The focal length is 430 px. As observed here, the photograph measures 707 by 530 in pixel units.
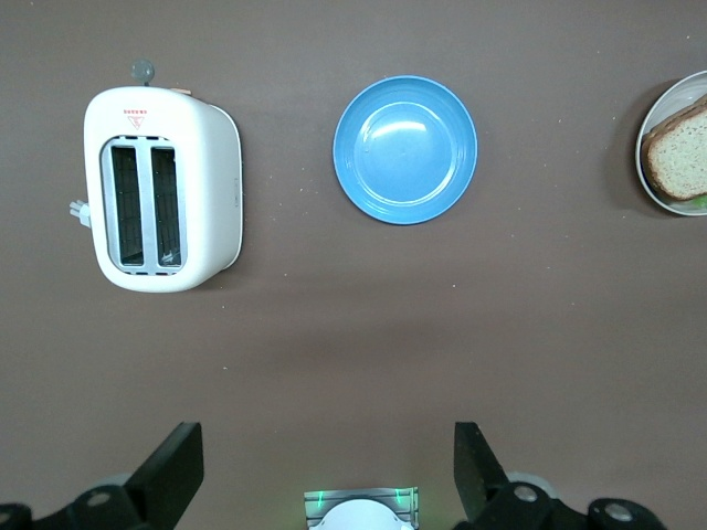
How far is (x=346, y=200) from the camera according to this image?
0.625 meters

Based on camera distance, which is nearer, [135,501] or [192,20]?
[135,501]

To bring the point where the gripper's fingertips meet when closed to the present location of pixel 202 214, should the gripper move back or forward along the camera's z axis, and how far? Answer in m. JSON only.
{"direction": "forward", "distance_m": 0.304}

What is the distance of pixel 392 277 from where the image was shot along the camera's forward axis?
65.3 cm

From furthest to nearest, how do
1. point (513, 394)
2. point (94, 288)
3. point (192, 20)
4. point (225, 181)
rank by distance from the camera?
point (513, 394)
point (94, 288)
point (192, 20)
point (225, 181)

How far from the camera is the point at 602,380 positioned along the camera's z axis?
69.9 centimetres

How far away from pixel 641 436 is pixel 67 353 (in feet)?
3.130

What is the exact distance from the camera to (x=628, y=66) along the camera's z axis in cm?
59.3

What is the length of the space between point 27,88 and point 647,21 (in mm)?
854

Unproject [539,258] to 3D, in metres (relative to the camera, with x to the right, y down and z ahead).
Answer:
(0.278, -0.017, 0.652)

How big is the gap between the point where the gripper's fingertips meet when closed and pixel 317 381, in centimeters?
53.9

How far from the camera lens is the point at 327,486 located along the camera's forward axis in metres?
0.732

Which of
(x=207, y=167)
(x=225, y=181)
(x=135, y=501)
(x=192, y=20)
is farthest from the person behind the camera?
(x=192, y=20)

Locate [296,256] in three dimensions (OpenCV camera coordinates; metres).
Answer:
(-0.091, -0.020, 0.642)

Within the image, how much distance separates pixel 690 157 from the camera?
0.606m

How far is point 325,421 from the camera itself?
704mm

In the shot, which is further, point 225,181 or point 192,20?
point 192,20

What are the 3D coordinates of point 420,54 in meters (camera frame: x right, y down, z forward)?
(0.086, -0.295, 0.584)

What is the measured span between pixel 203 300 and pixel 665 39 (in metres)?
0.758

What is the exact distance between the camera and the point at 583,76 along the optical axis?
59.5 cm

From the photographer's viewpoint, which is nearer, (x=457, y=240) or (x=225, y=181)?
(x=225, y=181)

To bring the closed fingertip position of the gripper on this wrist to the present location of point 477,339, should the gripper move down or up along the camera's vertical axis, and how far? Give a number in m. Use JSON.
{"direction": "down", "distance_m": 0.048}

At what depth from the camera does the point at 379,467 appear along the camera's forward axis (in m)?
0.726

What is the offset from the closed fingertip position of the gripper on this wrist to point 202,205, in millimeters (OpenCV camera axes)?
(-159, -132, 302)

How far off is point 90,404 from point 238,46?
59.8cm

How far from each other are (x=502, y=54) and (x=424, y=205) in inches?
9.11

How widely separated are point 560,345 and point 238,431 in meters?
0.544
